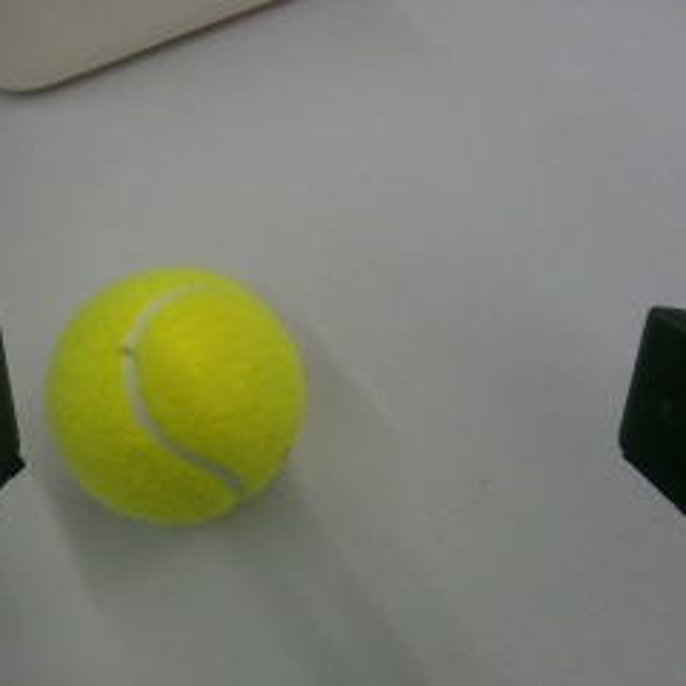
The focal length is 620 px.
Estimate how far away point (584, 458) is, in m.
0.19
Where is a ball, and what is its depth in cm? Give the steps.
Pixel: (178, 393)
Opposite edges: (64, 451), (291, 338)
Size in the image = √((291 − 64)² + (451 − 338)²) = 254 px
Real size ≈ 6.1 cm
Distance from the camera = focal length × real size / size in the image = 620 × 6.1 / 254 = 14.9 cm
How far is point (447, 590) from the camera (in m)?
0.17
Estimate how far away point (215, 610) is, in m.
0.17
